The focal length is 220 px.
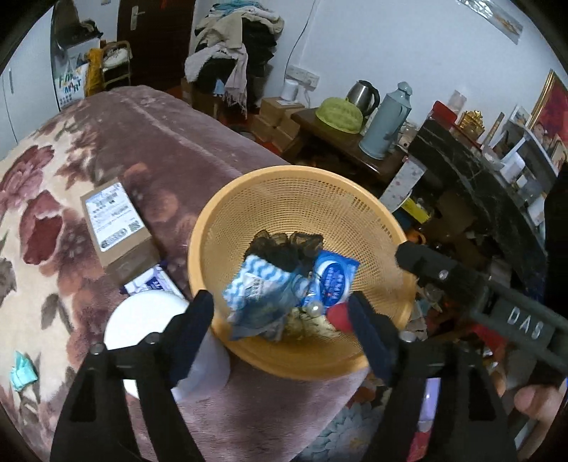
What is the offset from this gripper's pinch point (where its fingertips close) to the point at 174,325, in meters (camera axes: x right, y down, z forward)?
(-0.046, 0.003, -0.051)

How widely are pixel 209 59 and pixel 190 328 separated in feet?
5.25

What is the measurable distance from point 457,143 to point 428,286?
81.8 centimetres

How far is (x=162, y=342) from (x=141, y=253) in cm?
24.6

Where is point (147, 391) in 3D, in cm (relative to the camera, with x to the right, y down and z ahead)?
(-4.2, 4.8, 4.5)

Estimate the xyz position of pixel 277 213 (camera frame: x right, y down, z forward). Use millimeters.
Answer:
(-10, -38, 349)

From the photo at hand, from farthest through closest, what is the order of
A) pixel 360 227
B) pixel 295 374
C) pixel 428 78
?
pixel 428 78
pixel 360 227
pixel 295 374

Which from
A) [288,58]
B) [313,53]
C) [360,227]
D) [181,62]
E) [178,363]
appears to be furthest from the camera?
[181,62]

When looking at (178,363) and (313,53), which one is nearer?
(178,363)

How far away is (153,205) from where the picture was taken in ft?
1.18

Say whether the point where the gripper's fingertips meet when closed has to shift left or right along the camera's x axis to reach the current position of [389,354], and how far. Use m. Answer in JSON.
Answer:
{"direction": "right", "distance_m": 0.040}

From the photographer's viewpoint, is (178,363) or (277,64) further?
(277,64)

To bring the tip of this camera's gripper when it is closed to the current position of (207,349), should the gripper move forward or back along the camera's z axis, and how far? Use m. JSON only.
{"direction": "forward", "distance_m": 0.024}

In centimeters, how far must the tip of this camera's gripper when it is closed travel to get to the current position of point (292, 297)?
14.6

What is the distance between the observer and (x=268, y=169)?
30.6cm

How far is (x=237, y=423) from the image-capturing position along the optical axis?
0.659ft

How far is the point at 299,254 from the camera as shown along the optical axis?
30.0 cm

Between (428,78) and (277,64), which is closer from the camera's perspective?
(428,78)

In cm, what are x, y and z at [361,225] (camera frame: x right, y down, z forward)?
(12.3, -1.9, 33.2)

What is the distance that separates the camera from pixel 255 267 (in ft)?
0.96

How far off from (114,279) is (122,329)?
5.97 inches

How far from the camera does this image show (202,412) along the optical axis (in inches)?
7.88

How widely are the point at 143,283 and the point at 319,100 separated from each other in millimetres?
1509

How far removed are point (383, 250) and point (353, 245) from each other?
5.7cm

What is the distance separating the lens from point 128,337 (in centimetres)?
12.9

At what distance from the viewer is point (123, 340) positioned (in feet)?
0.41

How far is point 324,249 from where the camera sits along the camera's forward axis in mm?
369
